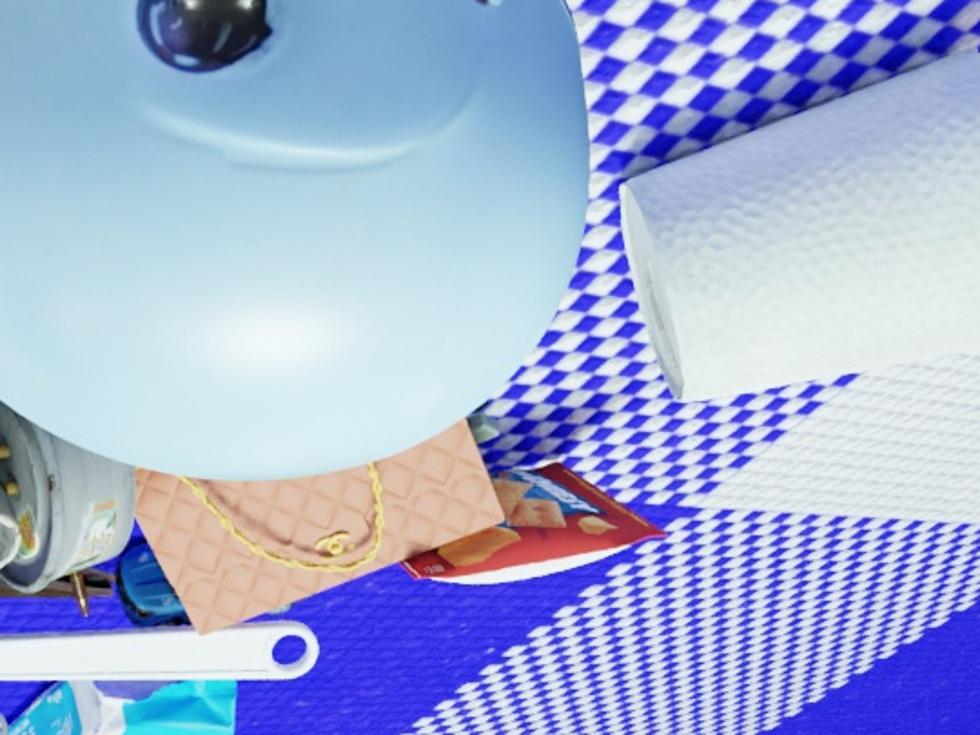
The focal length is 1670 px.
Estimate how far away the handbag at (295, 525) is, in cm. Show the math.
Endpoints: (152, 553), (497, 499)
True size ~ 17.8 cm
Size in pixels = sqrt((497 - 152)**2 + (553 - 499)**2) = 349 px
Depth = focal length * true size / size in pixels = 1670 * 17.8 / 349 = 85.2 cm
